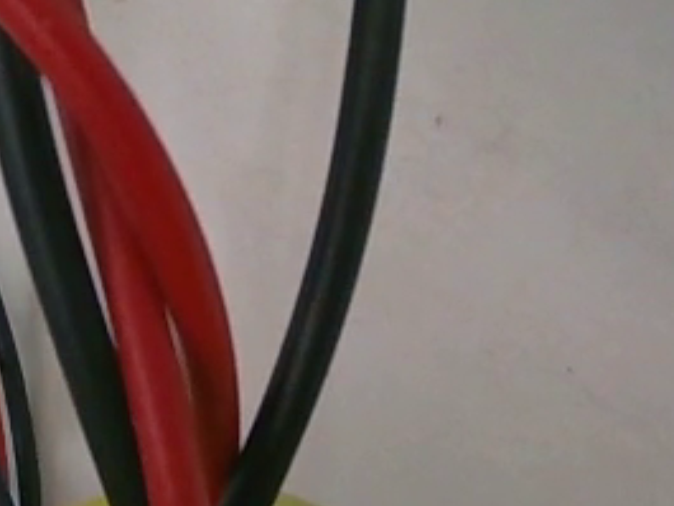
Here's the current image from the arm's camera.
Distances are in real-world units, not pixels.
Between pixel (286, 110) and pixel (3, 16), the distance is 109 mm.
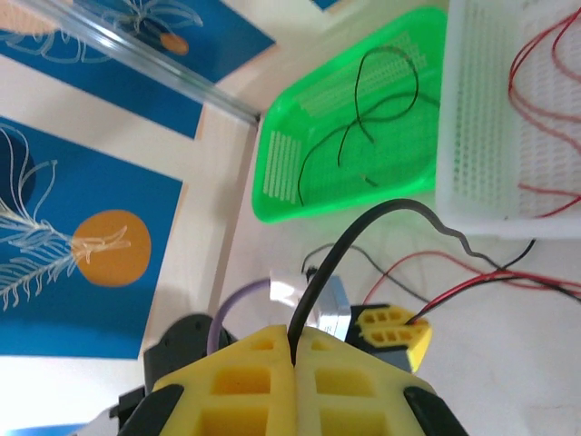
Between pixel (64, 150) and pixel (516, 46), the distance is 777 mm.
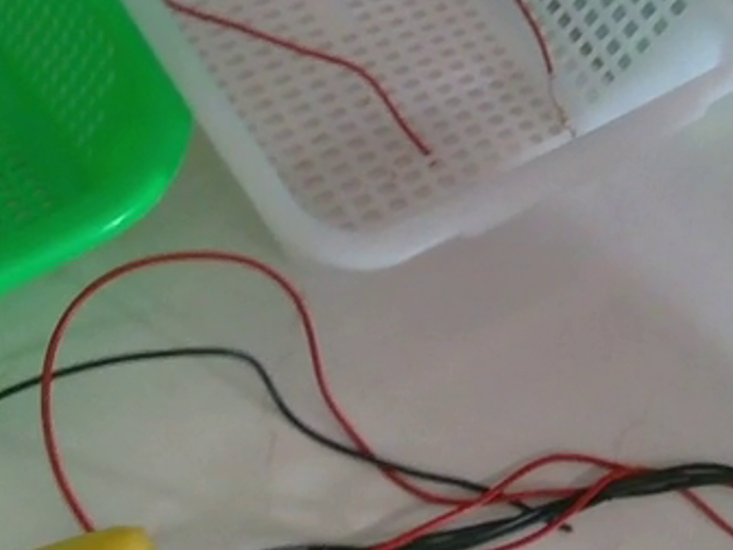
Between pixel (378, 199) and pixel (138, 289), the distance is 120 mm.
